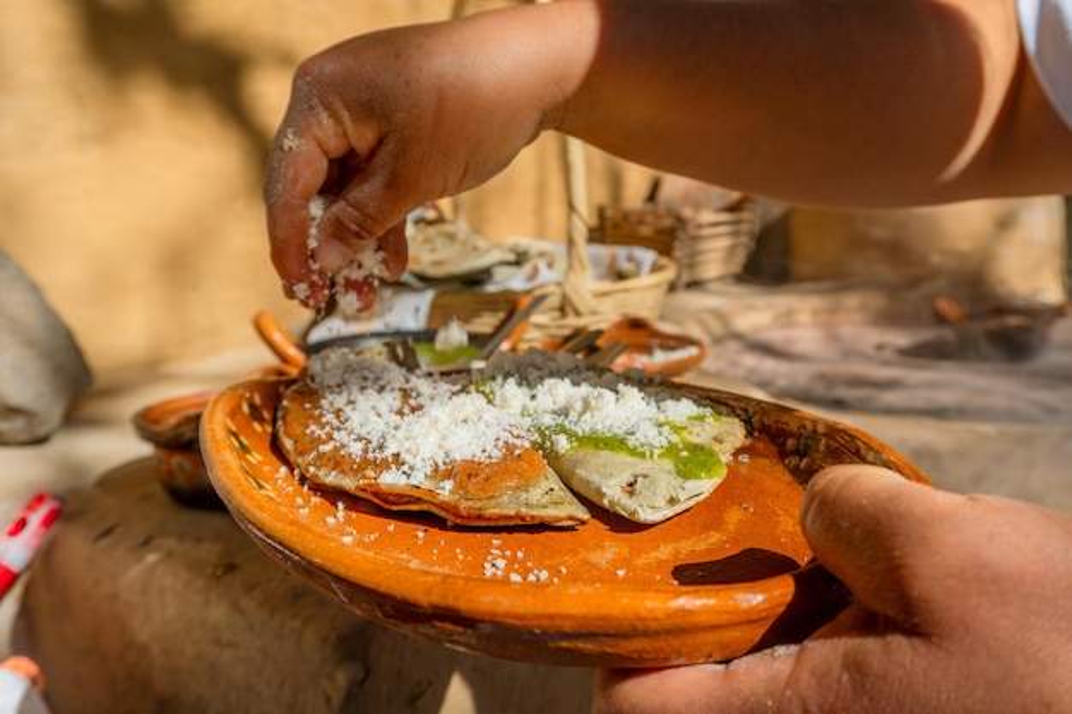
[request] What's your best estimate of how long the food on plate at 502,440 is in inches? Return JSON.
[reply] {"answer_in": 6.9}
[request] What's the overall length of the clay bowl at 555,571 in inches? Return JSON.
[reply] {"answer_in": 9.0}
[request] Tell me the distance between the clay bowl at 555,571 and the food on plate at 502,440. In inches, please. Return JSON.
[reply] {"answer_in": 2.8}
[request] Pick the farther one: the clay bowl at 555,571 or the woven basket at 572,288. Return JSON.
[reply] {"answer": "woven basket"}
